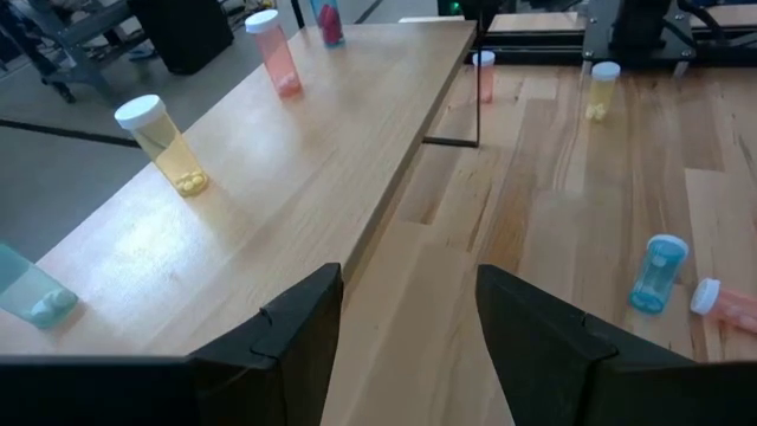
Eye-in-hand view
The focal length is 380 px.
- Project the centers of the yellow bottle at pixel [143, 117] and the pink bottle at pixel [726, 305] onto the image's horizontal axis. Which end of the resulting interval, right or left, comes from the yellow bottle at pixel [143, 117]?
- Left.
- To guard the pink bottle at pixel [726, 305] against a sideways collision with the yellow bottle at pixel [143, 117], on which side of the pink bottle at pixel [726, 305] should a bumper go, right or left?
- Left.
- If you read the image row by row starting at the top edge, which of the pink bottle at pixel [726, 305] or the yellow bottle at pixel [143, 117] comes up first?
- The yellow bottle.
